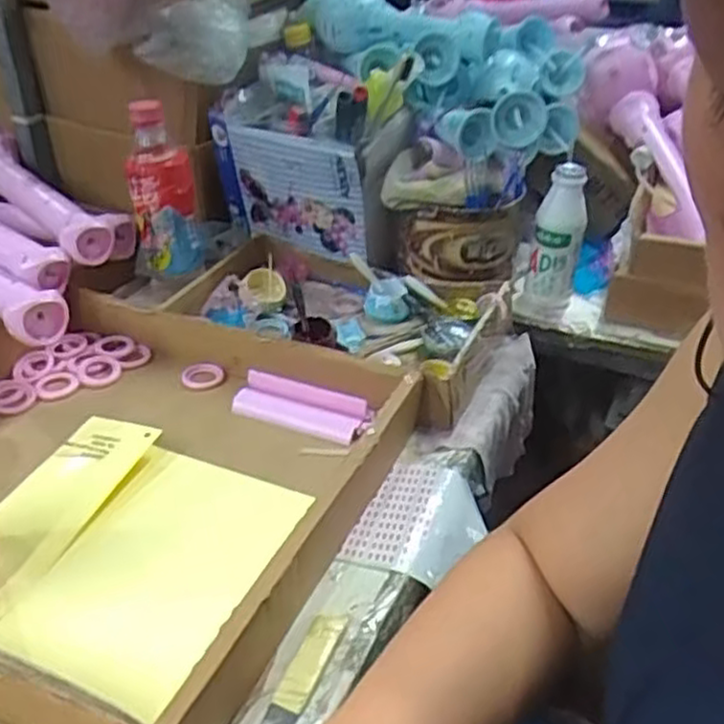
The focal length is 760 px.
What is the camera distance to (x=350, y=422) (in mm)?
620

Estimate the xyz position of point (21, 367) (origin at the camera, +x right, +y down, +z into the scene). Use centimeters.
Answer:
(-30.7, 0.5, 68.4)

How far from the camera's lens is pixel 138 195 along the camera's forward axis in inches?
28.64

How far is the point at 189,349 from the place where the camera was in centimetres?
69.2

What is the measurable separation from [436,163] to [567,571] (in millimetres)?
512

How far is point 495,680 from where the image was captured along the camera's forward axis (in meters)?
0.326

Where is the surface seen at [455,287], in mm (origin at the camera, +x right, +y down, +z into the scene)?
(96, -76, 777)

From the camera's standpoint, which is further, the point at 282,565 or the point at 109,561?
the point at 109,561

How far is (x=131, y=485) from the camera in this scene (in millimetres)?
558

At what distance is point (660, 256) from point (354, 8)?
1.436 ft

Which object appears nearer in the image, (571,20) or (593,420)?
(593,420)

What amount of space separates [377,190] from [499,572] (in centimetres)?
49.3

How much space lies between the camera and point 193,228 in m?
0.781

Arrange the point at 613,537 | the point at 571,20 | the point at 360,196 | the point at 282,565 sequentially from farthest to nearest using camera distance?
the point at 571,20 → the point at 360,196 → the point at 282,565 → the point at 613,537

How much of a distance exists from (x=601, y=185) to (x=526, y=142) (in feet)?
0.675

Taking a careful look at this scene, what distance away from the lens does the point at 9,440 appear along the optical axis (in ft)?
1.997

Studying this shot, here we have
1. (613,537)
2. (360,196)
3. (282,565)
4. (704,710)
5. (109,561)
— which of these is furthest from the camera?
(360,196)

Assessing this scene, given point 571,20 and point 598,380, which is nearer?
point 598,380

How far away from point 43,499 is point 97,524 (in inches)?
1.93

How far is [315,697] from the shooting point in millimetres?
433

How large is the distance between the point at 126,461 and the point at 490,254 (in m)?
0.414

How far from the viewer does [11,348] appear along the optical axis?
2.177ft

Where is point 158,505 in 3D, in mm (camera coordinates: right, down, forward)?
(-147, 103, 546)
